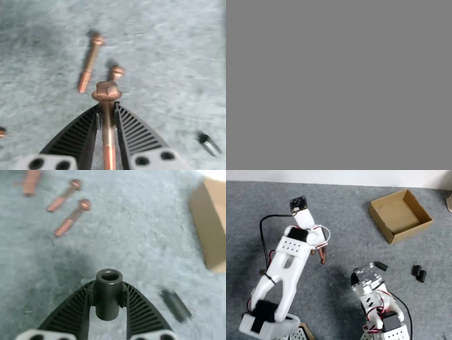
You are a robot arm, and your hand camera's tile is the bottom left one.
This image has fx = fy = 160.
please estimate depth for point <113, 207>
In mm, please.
approx. 269mm

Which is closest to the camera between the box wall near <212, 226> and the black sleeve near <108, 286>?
the black sleeve

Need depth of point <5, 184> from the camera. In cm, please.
approx. 24.8cm

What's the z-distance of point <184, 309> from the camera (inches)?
approx. 7.5in

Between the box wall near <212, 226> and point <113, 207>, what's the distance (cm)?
approx. 15.7cm

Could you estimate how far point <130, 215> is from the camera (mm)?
approx. 268mm

